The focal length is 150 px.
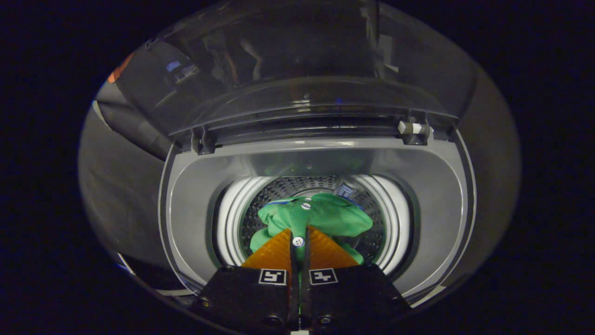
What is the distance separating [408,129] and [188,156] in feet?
0.838

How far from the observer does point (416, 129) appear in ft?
0.367

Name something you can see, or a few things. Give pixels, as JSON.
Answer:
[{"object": "green garment", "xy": [325, 216]}, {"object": "transparent lid", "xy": [298, 60]}]

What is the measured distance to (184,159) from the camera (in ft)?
0.487

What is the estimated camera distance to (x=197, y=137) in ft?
0.454

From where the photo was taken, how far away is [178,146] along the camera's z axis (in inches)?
5.89

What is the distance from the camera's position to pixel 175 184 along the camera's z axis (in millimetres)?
138

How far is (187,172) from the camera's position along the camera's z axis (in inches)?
5.86

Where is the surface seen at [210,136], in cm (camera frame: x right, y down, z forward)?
(-10.3, -4.3, 14.3)

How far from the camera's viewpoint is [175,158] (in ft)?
0.486

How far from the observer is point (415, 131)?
0.113m

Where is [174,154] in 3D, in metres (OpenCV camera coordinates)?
(-0.175, -0.024, 0.147)
